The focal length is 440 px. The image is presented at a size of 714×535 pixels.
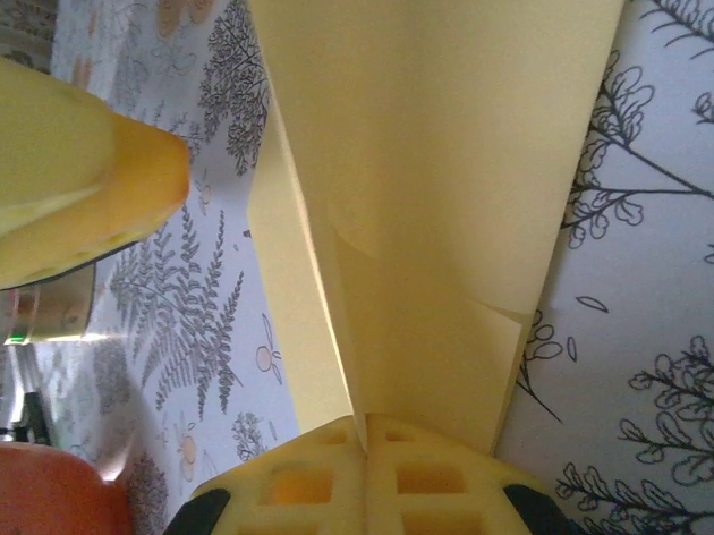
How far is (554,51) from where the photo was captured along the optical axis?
0.073 m

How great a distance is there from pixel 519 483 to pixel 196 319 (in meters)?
0.142

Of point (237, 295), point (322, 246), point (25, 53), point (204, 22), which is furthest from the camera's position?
point (25, 53)

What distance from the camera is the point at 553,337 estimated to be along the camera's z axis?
0.242 feet

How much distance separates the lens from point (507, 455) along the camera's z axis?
0.078 m

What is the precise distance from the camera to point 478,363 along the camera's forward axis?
0.082 meters

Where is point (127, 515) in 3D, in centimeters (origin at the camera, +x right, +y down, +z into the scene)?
(-11.4, 12.3, 21.8)

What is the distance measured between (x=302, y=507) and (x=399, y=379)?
0.040 metres

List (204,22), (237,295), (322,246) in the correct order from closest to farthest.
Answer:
(322,246) < (237,295) < (204,22)

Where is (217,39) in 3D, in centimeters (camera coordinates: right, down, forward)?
(-5.6, -9.1, 17.5)

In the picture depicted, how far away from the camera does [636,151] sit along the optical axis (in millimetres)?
66

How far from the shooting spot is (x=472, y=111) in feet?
0.272

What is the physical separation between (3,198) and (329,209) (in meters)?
0.061

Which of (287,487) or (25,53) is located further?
(25,53)

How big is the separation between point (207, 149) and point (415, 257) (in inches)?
4.67

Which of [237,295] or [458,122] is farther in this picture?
[237,295]

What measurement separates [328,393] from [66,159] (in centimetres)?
7.7

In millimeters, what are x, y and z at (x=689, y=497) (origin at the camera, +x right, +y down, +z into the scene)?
(45, 31, 59)

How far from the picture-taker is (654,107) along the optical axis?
0.065 m

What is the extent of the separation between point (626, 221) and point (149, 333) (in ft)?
0.677

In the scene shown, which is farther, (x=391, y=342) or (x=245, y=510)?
(x=391, y=342)

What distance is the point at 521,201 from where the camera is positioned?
3.03 inches

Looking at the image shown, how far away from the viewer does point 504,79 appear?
0.079 metres
